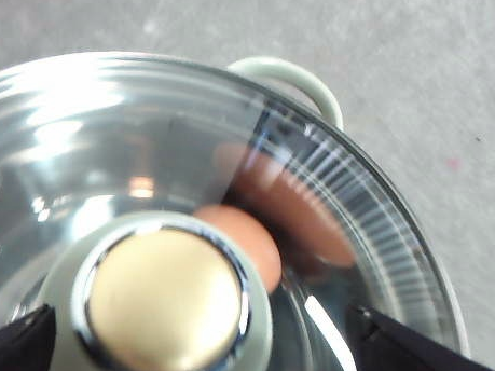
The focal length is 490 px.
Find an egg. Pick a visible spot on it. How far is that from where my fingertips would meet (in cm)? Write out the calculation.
Where the fingertips would meet: pixel (200, 318), depth ≈ 13.3 cm
Egg: pixel (239, 224), depth ≈ 25.0 cm
Ahead = object depth - fingertip depth = 25.0 - 13.3 = 11.7 cm
Right of the fingertips ≈ 2.0 cm
Down from the fingertips ≈ -2.4 cm
Straight-line distance = √(ahead² + right² + down²) = √(11.7² + 2.0² + (-2.4)²) = 12.1 cm
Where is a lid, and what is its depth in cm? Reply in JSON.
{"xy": [198, 229], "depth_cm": 13.5}
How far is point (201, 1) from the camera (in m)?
0.414
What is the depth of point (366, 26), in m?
0.434
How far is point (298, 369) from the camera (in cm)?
26.1
